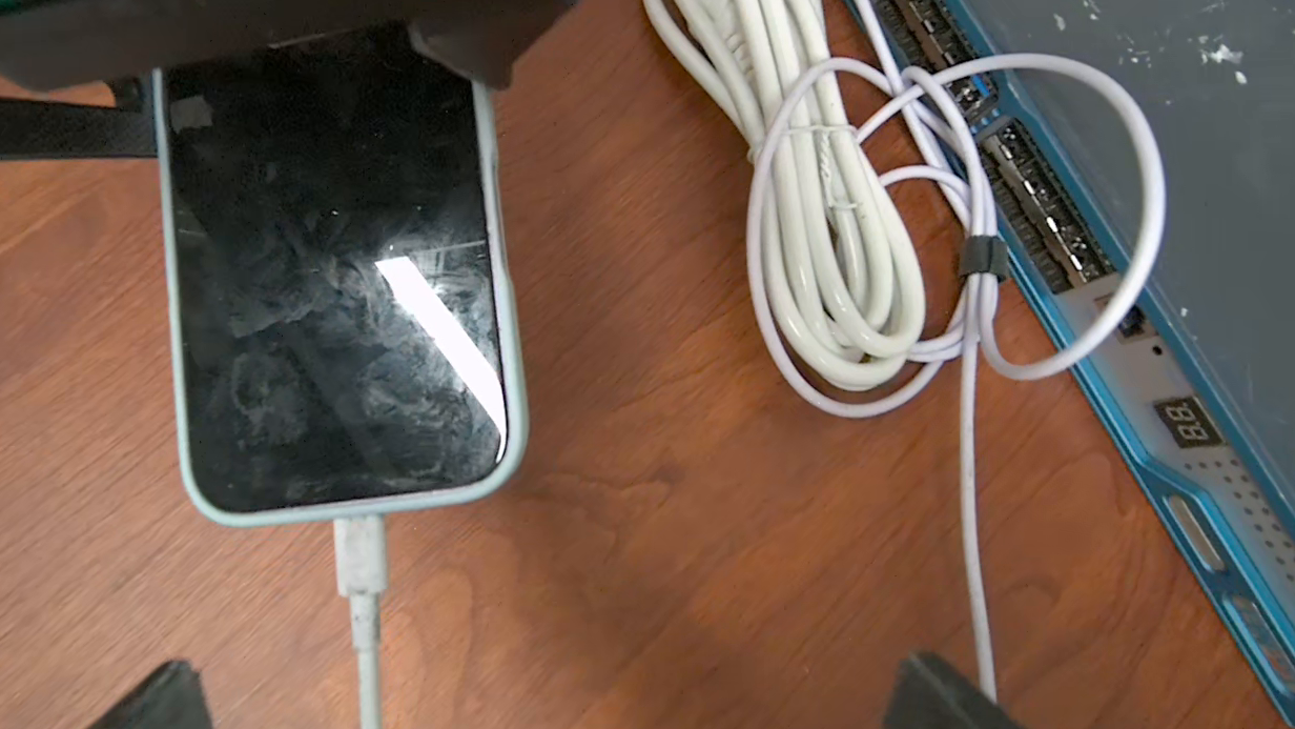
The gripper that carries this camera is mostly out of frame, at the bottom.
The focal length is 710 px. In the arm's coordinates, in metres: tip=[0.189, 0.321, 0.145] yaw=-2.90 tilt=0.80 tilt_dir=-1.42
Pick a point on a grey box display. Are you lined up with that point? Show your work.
Grey box display: at (1182, 424)
Going straight down, the gripper lands at: (528, 629)
Offset right in the image ≈ 0.213 m
Offset up in the image ≈ 0.060 m
Image right, in the arm's axes = (cos(yaw), sin(yaw)) = (cos(-2.90), sin(-2.90)) = (-0.971, -0.239)
Image up, in the arm's axes = (-sin(yaw), cos(yaw)) = (0.239, -0.971)
Move = offset right × image right + offset up × image up = 0.213 × (-0.971, -0.239) + 0.060 × (0.239, -0.971) = (-0.192, -0.109) m
Goal = tip + move = (0.189, 0.321) + (-0.192, -0.109) = (-0.003, 0.212) m
Distance to move = √((-0.192)² + (-0.109)²) = 0.221 m
Lined up (within 0.02 m)? 0.221 ≥ 0.02, so no
